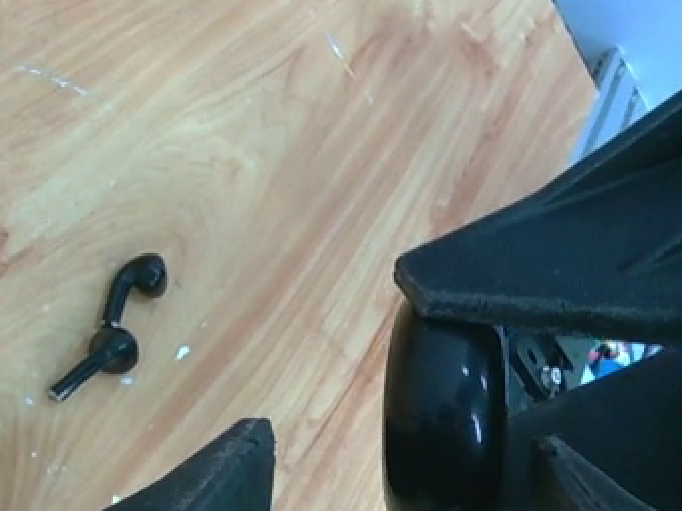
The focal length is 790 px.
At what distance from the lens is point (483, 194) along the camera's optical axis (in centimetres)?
48.3

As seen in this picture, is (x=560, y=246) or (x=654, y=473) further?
(x=654, y=473)

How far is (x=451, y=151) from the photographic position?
46.9 cm

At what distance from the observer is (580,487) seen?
104mm

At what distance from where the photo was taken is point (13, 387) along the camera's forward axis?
0.796ft

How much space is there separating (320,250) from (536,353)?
17.3cm

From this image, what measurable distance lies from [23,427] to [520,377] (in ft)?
0.974

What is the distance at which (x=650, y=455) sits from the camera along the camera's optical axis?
15.7 centimetres

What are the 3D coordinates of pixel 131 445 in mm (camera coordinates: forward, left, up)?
(265, 70, -64)

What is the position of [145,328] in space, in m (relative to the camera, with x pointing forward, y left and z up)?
(0.283, 0.069, -0.026)

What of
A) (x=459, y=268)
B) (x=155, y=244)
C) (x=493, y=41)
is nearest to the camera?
(x=459, y=268)

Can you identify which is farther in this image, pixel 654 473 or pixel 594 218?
pixel 654 473

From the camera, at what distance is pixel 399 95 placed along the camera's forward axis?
443 millimetres

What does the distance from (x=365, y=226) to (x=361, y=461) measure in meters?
0.115

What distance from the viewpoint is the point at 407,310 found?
128mm

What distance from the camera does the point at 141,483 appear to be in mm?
264

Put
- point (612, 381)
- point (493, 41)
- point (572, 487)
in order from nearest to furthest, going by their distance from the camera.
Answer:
point (572, 487) < point (612, 381) < point (493, 41)

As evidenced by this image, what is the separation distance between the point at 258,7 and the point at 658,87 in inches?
19.79

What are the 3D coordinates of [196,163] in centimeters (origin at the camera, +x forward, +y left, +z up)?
(32.1, 5.7, 3.5)

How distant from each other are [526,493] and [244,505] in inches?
2.37

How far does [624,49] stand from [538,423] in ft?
2.131

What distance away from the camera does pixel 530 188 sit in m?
0.533

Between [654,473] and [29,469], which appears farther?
[29,469]
